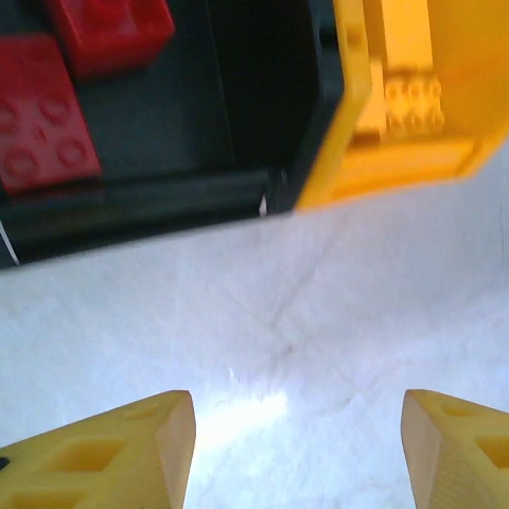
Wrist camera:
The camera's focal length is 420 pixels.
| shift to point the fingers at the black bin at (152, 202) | left 4.9 centimeters; up 2.7 centimeters |
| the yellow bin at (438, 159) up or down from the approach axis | up |
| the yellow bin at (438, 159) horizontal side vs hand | right |
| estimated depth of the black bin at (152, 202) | 14.2 centimeters |
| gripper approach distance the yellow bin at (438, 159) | 14.2 centimeters |
